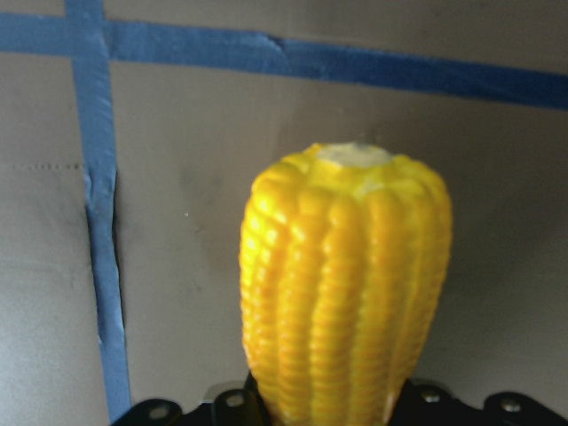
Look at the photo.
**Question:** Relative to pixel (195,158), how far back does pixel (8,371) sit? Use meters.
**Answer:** 0.039

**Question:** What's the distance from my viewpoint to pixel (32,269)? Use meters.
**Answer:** 0.146

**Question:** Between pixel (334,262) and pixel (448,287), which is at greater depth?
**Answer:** pixel (448,287)

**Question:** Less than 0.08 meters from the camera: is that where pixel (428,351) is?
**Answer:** no

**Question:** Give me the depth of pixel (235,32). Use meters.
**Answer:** 0.113

